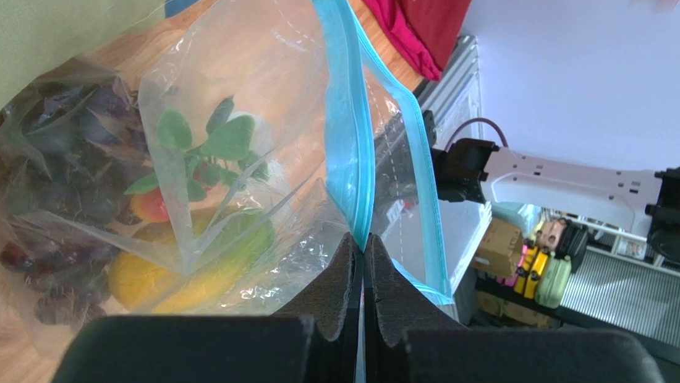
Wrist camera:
[request] Can you tell me which is farther away, the spot at pixel (19, 334) or the spot at pixel (250, 3)?
[reply] spot at pixel (250, 3)
[request] I want to know how far the spot at pixel (133, 221) is from the camera. Report lengths in m. Number only.
[reply] 0.255
[request] If you measured from the camera, how much farther would the spot at pixel (491, 99) be than the spot at pixel (399, 309)? Report lengths in m. Number only.
[reply] 0.756
[request] Where along the depth axis is the spot at pixel (598, 239), counting from the camera? Report lengths in m. Number only.
[reply] 3.875
[request] What depth does the camera see the spot at pixel (415, 15) at? Report lengths in m. Number only.
[reply] 0.511
